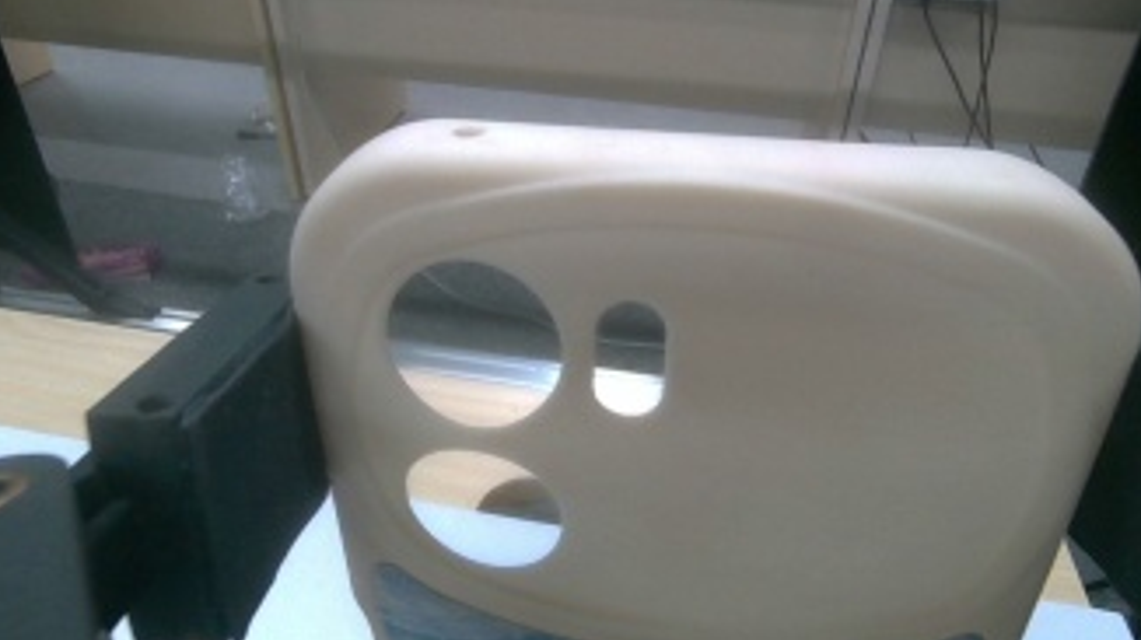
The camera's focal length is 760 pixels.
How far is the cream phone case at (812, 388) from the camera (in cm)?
7.6
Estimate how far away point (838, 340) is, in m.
0.071
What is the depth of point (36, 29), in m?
1.682
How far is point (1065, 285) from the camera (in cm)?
6.7
